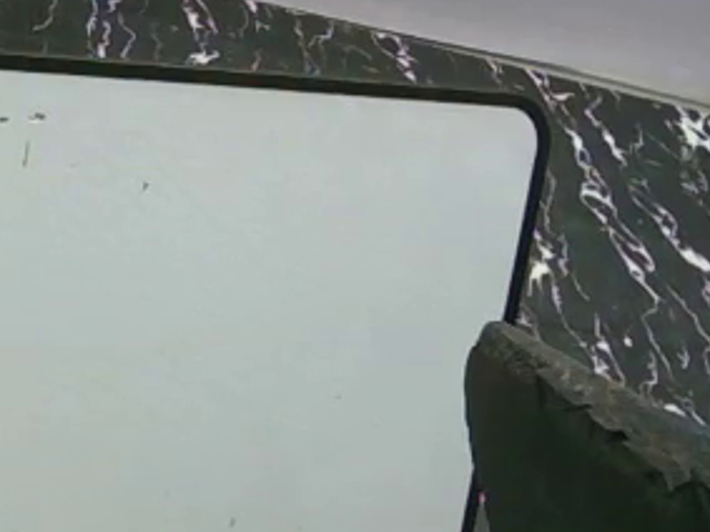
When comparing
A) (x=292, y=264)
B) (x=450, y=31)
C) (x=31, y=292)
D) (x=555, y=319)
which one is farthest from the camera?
(x=450, y=31)

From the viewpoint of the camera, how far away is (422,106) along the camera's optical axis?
0.384 m

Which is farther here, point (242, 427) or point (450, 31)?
point (450, 31)

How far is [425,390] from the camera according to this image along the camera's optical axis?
42.5cm

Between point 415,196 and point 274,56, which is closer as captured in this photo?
point 415,196

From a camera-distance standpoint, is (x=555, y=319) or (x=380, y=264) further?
(x=555, y=319)

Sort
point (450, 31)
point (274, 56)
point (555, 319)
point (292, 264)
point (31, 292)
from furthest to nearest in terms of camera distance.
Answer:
point (450, 31)
point (274, 56)
point (555, 319)
point (292, 264)
point (31, 292)

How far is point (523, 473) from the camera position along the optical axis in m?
0.132

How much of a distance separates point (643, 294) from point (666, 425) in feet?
2.066

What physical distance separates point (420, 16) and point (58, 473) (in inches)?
21.46

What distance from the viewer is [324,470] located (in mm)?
413

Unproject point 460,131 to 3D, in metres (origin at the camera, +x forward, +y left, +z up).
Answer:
(0.395, -0.035, 0.048)

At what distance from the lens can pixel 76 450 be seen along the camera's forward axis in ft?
1.179

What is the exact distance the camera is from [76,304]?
343 mm

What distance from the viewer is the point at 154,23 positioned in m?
0.686

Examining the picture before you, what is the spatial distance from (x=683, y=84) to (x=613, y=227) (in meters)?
0.234

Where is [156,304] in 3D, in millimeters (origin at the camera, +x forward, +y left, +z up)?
(357, 67, -13)

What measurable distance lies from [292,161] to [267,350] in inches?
2.67

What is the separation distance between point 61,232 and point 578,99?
587 mm

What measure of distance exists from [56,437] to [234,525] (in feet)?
0.265

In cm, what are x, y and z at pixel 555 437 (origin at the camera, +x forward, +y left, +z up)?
(12.1, -2.0, -1.8)

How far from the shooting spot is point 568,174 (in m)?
0.773

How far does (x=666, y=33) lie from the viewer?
897 millimetres
